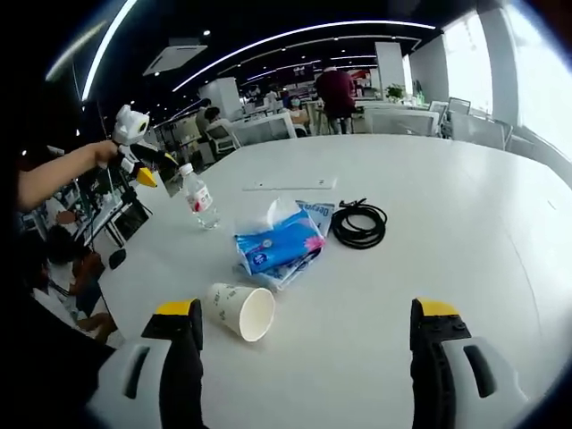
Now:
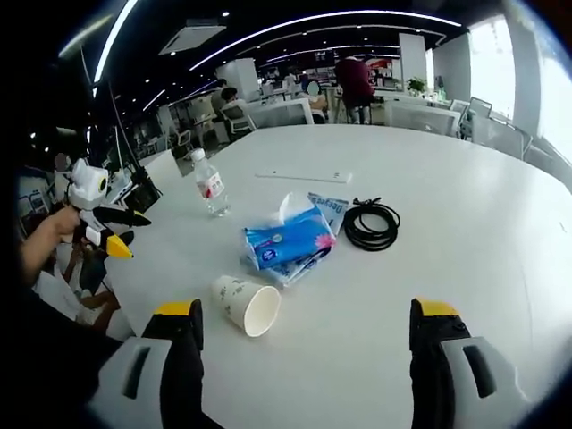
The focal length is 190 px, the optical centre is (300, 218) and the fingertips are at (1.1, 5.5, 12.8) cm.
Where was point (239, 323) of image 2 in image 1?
[234, 329]
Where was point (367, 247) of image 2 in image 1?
[357, 245]
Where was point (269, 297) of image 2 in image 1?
[263, 299]
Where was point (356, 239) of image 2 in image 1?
[345, 239]
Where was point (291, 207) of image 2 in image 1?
[279, 211]
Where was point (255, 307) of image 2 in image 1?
[249, 309]
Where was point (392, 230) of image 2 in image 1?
[380, 227]
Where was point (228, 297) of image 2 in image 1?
[222, 302]
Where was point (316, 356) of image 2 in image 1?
[316, 355]
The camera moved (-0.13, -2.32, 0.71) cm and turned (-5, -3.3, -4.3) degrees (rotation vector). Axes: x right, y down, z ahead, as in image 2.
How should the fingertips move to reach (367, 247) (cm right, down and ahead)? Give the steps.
Match in image 1: (357, 245)
Lens distortion: small
Corrected for the turn = (357, 245) rotated by (5, 3.3, 4.3) degrees = (367, 233)
Shift in y = 233 - 247 = -14 px
Pixels from centre = 233 - 218 = 15 px
Depth = (focal length * move down - pixels from centre * move ahead) / shift = (190 * (-2.32) - 15 * 0.71) / (-14) = (-440.8 - 10.65) / (-14) = -451.45 / (-14) = 32.2 cm
Right of the camera: about 12.0 cm
Down from the camera: about 5.1 cm
From the fingertips = (right, down, depth) - fingertips = (12.0, 5.1, 32.2) - (1.1, 5.5, 12.8) = (10.9, -0.4, 19.4) cm
Would the fingertips close on that exact spot? no
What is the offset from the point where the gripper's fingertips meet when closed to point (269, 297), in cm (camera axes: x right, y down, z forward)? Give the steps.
Match in image 1: (263, 299)
Lens distortion: small
Corrected for the turn = (263, 299) rotated by (5, 3.3, 4.3) degrees = (270, 277)
Shift in y = 277 - 297 = -20 px
Pixels from centre = 277 - 218 = 59 px
Depth = (focal length * move down - pixels from centre * move ahead) / shift = (190 * (-2.32) - 59 * 0.71) / (-20) = (-440.8 - 41.89) / (-20) = -482.69 / (-20) = 24.1 cm
Right of the camera: about -4.3 cm
Down from the camera: about 10.7 cm
From the fingertips = (right, down, depth) - fingertips = (-4.3, 10.7, 24.1) - (1.1, 5.5, 12.8) = (-5.4, 5.2, 11.3) cm
Would the fingertips close on that exact spot? no
